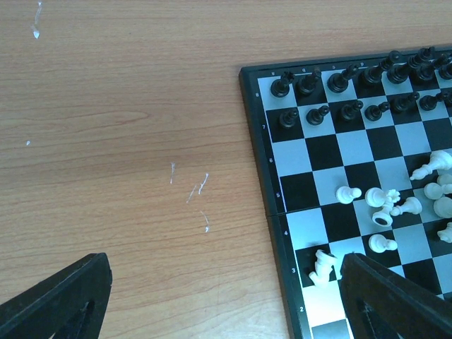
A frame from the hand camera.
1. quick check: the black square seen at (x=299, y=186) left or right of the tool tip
Right.
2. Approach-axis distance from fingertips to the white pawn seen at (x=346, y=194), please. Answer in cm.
Approximately 14.0 cm.
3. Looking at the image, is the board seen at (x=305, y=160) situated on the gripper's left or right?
Right.
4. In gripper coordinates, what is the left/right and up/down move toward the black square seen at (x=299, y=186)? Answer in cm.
Right: 6.6 cm; down: 4.6 cm.
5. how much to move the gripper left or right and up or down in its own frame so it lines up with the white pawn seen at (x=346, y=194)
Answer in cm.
Right: 10.7 cm; down: 5.0 cm.
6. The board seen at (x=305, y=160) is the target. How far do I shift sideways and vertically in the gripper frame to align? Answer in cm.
Right: 7.3 cm; down: 2.6 cm.
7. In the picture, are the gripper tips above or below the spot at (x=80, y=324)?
Above.
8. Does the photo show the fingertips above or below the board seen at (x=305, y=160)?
Below.
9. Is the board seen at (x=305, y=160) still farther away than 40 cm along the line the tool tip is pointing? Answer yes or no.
No.
